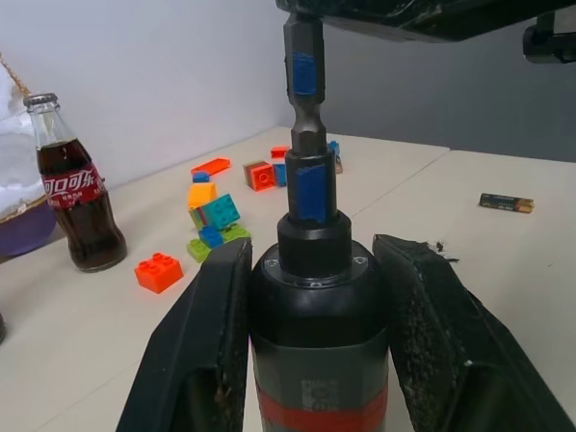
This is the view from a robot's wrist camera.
**Question:** What's the distance from my viewpoint to the small battery at [505, 203]? Round it.
**Answer:** Approximately 0.40 meters.

**Question:** Could you check if the surface at [380, 266] is closer to the camera than 0.2 meters?
**Answer:** Yes.

**Question:** The small battery at [505, 203] to the surface at [172, 323], how far? Round it.
**Answer:** Roughly 0.42 meters in a straight line.

**Question:** Find the distance between the surface at [475, 219] and the camera. Round it.
**Answer:** 0.40 meters or so.

**Question:** Check whether the distance from the camera to the surface at [85, 276] exceeds 0.2 meters.
**Answer:** Yes.

**Question:** What distance is the surface at [172, 323] from the camera at? Round it.
**Answer:** The depth is 0.07 meters.

**Question:** How far away does the surface at [341, 278] sit from the point where this was shot? Round it.
**Answer:** Close to 0.08 meters.

